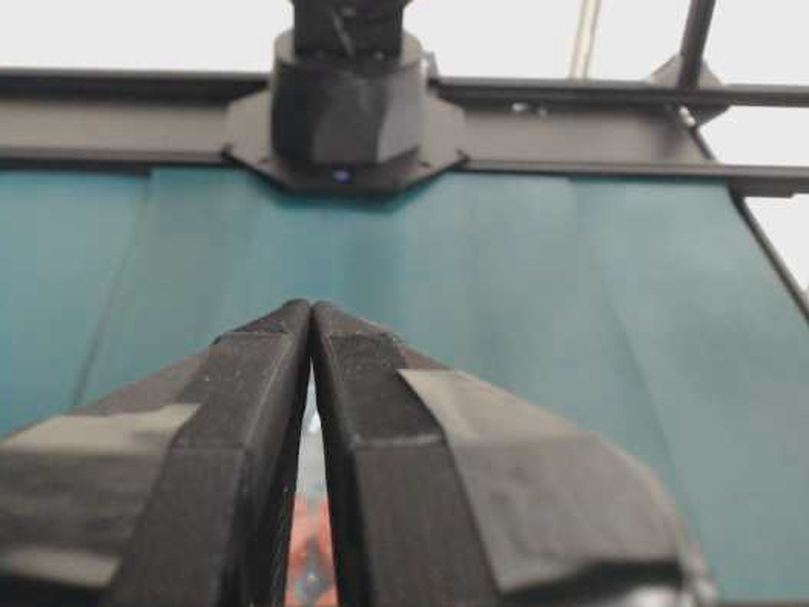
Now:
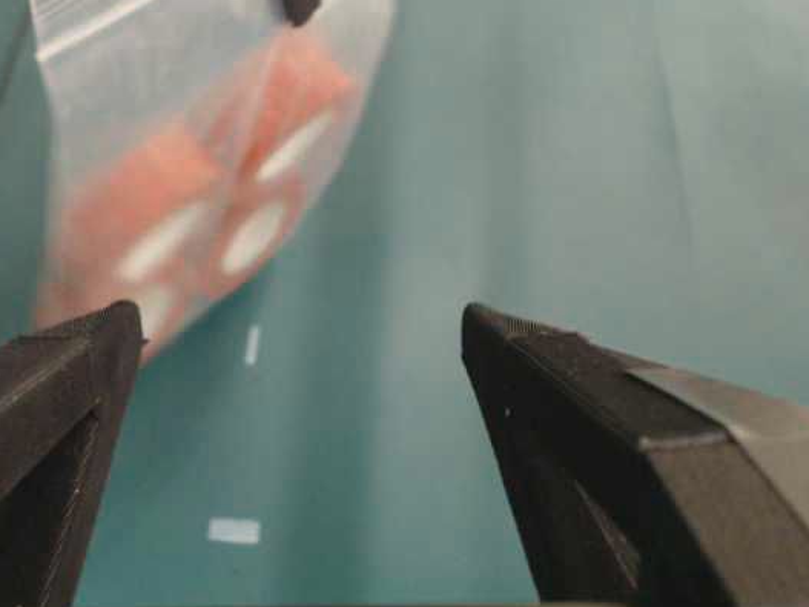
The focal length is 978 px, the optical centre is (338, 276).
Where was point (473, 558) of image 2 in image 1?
out of view
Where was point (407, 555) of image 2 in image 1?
out of view
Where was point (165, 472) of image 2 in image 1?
out of view
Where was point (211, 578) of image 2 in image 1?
out of view
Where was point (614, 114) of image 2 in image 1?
[584, 358]
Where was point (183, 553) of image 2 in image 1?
out of view
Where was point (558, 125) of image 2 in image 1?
[537, 371]
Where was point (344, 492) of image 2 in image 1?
out of view
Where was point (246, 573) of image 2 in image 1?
out of view
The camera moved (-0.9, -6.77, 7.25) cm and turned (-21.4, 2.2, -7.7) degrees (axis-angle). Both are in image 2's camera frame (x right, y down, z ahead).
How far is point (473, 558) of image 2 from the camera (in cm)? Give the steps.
In image 1: out of view, so can't triangulate
Depth by eye: about 35.3 cm
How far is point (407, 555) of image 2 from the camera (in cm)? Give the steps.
In image 1: out of view, so can't triangulate
Depth by eye: about 35.0 cm
